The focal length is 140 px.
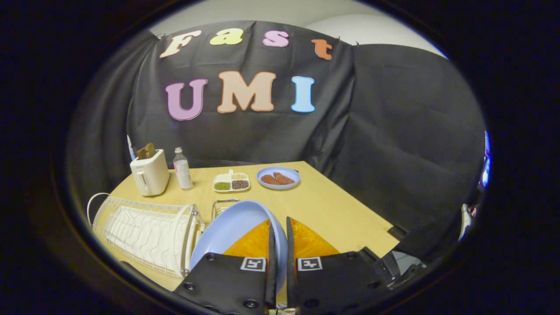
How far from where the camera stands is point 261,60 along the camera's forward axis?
74.2 cm

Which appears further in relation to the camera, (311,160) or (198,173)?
(311,160)

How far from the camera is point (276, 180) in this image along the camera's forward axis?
652 millimetres

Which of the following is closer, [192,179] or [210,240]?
[210,240]

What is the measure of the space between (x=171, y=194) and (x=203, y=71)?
89.0cm

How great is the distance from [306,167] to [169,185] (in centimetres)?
77.8

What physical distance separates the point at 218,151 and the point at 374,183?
1.083 metres

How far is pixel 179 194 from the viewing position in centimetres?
47.5

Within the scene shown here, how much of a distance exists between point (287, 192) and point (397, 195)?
69.4 cm

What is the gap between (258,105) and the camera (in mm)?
854

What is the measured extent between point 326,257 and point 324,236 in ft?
1.130

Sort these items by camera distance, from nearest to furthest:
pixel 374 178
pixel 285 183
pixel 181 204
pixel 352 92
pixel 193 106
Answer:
pixel 181 204, pixel 285 183, pixel 193 106, pixel 374 178, pixel 352 92

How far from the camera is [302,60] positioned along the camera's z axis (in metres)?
0.812

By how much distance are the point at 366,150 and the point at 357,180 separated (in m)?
0.267

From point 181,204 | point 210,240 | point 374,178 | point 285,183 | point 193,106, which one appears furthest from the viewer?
point 374,178

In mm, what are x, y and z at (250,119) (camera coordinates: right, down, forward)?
(-205, -323, 872)

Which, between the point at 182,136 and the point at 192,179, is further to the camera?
the point at 182,136

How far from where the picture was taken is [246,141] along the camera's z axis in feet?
2.994

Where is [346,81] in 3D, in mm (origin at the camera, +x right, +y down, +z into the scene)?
(552, -810, 948)

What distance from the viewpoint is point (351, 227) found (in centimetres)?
36.8

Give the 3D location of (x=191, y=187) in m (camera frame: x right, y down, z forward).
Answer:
(-0.397, 0.124, 0.530)

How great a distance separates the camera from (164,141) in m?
0.738

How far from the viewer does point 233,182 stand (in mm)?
608
